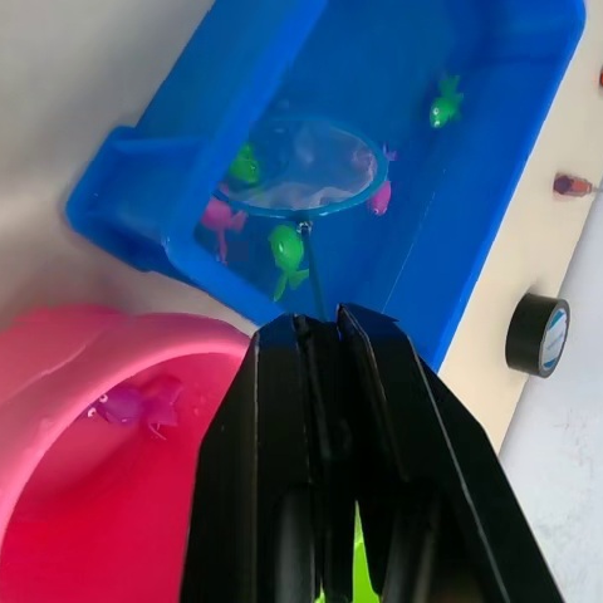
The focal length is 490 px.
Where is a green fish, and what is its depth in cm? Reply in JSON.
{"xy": [446, 106], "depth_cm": 31.5}
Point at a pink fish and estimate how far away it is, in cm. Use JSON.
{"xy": [217, 219], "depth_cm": 22.0}
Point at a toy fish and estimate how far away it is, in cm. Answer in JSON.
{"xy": [251, 172], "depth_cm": 20.1}
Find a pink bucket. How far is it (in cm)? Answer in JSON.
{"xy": [97, 478], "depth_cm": 20.2}
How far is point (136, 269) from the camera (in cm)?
20.4
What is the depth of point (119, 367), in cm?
12.2
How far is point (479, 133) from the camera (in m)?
0.307
